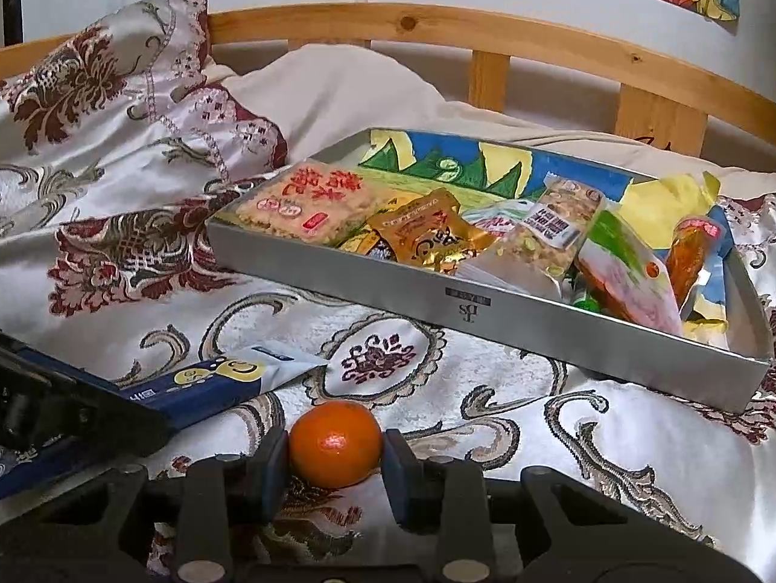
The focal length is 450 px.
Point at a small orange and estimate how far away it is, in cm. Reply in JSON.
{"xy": [337, 438], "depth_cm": 13.6}
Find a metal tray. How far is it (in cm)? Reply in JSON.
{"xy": [609, 345], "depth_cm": 18.7}
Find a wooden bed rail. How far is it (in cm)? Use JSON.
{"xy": [669, 98], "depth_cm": 36.5}
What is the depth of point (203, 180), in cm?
38.6
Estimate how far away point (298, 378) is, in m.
0.212
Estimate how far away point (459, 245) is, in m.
0.248
